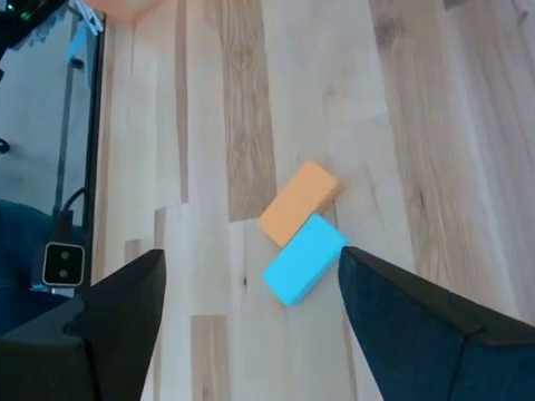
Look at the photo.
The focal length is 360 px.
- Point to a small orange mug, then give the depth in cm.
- Small orange mug not found.
